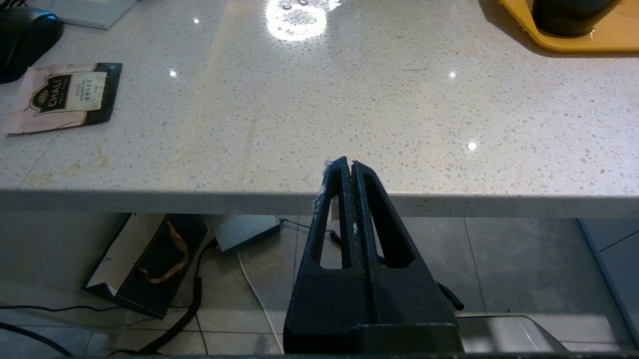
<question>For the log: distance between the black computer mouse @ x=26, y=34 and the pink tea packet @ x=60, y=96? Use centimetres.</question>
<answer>around 10.2 cm</answer>
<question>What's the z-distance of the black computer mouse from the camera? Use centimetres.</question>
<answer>around 34.9 cm</answer>
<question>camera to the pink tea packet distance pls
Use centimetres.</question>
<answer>around 31.7 cm</answer>
